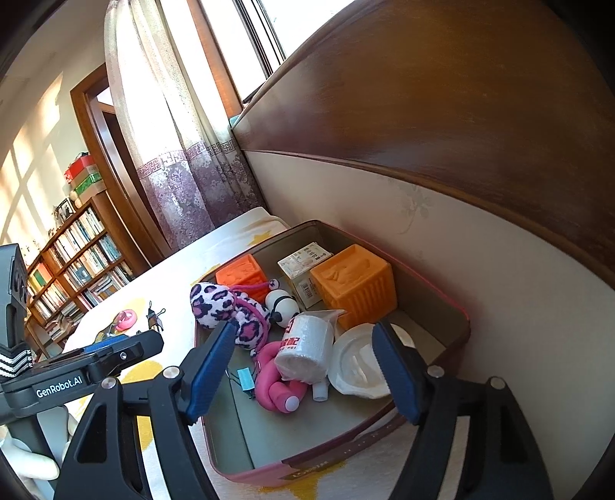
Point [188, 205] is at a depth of 31 inches.
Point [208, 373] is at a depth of 3 inches.
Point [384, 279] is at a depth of 7 inches.
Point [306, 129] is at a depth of 9 inches.
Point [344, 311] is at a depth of 7 inches.
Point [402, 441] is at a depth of 4 inches.
